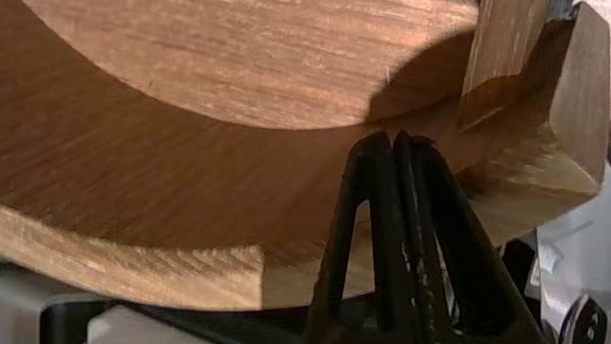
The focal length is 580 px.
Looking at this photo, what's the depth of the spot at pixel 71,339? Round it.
Measured from the camera, the spot at pixel 71,339 is 37 cm away.

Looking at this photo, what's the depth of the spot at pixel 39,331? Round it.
Measured from the camera, the spot at pixel 39,331 is 37 cm away.

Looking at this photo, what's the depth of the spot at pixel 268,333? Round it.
Measured from the camera, the spot at pixel 268,333 is 35 cm away.

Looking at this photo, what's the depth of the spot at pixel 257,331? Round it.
Measured from the camera, the spot at pixel 257,331 is 35 cm away.

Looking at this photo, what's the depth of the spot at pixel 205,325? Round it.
Measured from the camera, the spot at pixel 205,325 is 36 cm away.

